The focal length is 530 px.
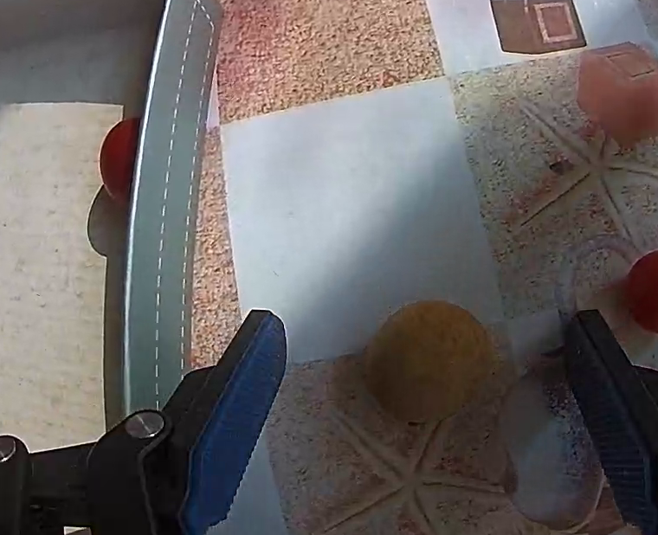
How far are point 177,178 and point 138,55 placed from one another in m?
0.06

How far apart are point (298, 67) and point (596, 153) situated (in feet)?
0.28

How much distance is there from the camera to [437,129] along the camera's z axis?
0.436ft

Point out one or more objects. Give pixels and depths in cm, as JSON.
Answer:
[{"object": "round brown fruit", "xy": [430, 359], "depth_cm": 10.5}]

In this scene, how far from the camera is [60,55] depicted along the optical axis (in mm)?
158

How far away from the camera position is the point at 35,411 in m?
0.14

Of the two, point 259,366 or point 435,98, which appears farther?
point 435,98

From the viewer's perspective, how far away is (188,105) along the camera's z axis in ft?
0.42

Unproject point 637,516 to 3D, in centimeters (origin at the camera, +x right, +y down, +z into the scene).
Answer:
(4.5, 4.1, 6.7)

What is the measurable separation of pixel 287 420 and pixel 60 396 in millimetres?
68

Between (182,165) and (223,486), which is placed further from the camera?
(182,165)

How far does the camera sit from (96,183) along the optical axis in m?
0.15

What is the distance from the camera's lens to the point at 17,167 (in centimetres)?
15.4

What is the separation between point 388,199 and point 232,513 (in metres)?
0.09

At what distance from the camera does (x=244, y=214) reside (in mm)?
140

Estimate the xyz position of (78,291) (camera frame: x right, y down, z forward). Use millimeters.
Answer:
(-73, 9, 143)

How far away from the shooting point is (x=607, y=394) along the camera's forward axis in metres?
0.09

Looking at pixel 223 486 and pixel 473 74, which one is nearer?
pixel 223 486
